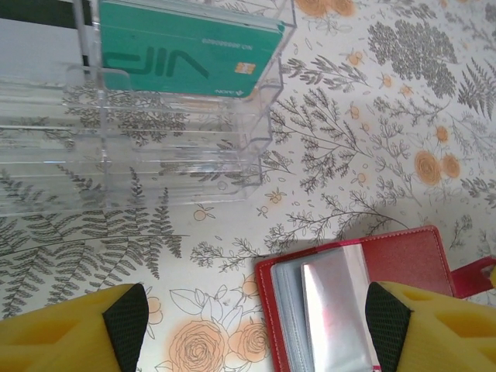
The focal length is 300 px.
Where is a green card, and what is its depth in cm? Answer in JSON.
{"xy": [171, 52], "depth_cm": 15.2}
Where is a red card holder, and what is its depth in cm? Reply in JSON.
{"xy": [408, 257], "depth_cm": 25.1}
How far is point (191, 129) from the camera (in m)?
0.230
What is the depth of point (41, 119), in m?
0.192
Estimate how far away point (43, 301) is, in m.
0.173
